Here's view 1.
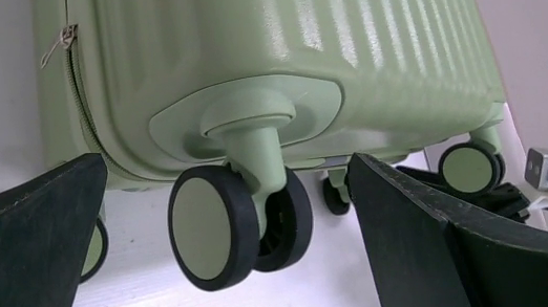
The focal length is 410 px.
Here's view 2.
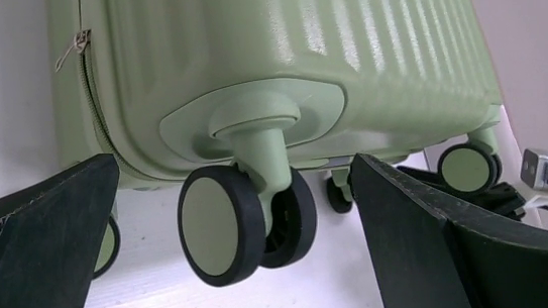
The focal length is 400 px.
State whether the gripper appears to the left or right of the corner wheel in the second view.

left

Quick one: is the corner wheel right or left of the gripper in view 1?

right

